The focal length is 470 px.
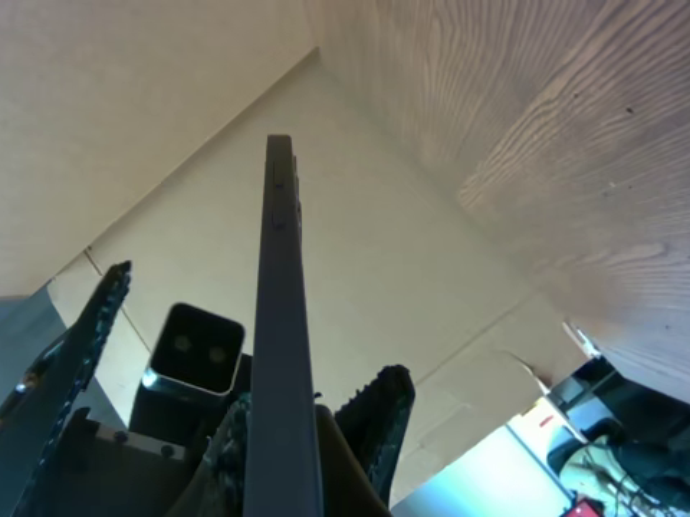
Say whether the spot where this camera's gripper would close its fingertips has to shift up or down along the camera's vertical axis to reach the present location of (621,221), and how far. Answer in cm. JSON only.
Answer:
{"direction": "up", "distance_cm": 6.9}

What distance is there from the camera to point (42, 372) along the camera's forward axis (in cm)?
12.6

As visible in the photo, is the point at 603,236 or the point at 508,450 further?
the point at 508,450

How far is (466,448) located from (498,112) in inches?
25.72

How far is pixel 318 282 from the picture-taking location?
93.7 cm

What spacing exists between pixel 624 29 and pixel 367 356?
2.384 ft

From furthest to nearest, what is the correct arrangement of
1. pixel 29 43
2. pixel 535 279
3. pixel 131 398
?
pixel 131 398, pixel 535 279, pixel 29 43

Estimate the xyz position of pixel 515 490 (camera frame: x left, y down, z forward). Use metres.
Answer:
(-1.410, 1.942, 4.055)

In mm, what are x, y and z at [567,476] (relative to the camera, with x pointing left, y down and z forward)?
(-1778, 1759, 3956)

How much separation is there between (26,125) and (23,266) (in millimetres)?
370

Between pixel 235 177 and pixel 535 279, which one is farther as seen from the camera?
pixel 235 177

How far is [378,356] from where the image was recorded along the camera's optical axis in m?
0.924

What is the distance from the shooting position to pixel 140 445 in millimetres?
179

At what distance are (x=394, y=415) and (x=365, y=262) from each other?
0.786 m

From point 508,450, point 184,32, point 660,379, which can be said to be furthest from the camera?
point 508,450

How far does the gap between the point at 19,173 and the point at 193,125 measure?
312 mm

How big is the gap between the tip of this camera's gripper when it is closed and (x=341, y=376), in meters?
0.855

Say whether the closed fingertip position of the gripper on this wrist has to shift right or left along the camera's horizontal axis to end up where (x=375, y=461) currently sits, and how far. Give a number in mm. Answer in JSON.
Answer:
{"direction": "right", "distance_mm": 20}

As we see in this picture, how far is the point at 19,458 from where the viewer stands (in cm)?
12.3

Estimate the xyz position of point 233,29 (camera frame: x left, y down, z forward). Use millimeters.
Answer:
(167, -343, 679)

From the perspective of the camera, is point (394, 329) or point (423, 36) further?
point (394, 329)

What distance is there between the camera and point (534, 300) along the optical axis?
3.007 feet

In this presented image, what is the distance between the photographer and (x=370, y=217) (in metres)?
0.942

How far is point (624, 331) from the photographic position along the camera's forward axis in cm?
69.1

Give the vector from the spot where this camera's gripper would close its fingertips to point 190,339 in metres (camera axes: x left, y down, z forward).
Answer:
(0.067, 0.006, 0.133)

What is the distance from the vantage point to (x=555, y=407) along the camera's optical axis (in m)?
4.225

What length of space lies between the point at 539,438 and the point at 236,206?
399.5 centimetres
